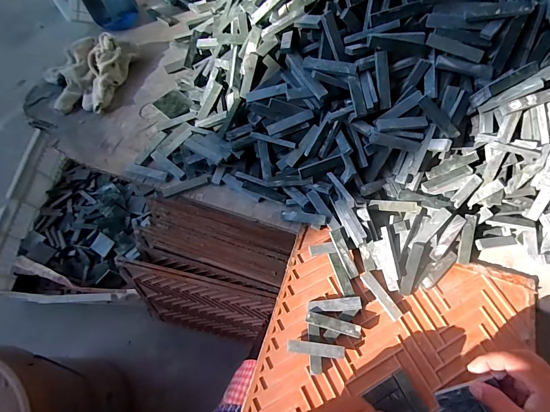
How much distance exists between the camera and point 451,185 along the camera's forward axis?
376mm

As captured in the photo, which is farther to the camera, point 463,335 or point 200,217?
point 200,217

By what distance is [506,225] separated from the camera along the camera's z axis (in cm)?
38.0

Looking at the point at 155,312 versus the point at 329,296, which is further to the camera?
the point at 155,312

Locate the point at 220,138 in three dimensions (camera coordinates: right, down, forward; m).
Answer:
(-0.073, -0.093, 0.435)

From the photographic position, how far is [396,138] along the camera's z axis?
1.165 ft

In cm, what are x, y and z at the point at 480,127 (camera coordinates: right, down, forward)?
(23.9, -9.1, 35.1)

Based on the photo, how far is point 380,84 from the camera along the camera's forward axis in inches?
13.83

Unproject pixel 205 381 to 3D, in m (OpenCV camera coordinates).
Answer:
(-0.160, 0.411, 0.748)

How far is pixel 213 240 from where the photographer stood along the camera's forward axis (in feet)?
1.92

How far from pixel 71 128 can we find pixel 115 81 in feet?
0.31

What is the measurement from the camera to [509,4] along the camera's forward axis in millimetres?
302

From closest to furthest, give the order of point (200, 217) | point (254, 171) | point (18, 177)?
1. point (254, 171)
2. point (200, 217)
3. point (18, 177)

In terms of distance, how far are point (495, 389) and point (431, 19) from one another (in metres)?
0.38

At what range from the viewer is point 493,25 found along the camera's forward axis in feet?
1.03

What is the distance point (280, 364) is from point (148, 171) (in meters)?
0.30

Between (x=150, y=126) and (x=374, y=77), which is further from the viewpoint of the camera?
(x=150, y=126)

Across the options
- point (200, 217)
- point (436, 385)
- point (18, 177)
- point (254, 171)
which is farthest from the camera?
point (18, 177)

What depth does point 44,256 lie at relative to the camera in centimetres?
68.9

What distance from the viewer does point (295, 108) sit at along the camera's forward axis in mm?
404

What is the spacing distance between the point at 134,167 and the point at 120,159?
30mm

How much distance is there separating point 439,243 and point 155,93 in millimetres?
459

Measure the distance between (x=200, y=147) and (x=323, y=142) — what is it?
0.17 metres
